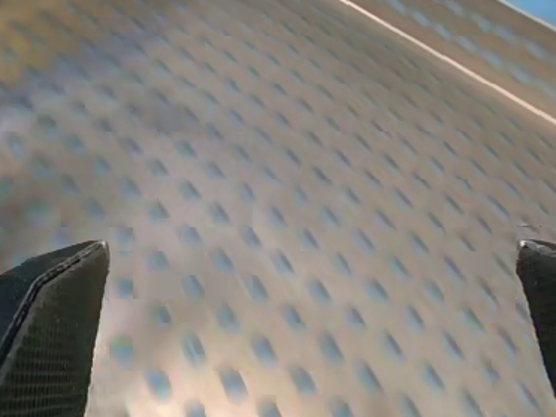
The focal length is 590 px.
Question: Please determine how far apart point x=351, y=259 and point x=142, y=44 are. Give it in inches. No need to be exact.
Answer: 5in

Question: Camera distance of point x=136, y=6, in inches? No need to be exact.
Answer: 11in

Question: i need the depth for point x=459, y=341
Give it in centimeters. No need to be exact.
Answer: 20cm

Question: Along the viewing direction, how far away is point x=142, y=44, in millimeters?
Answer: 254mm

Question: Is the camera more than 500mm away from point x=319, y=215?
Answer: no

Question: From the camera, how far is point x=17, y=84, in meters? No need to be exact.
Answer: 0.22m

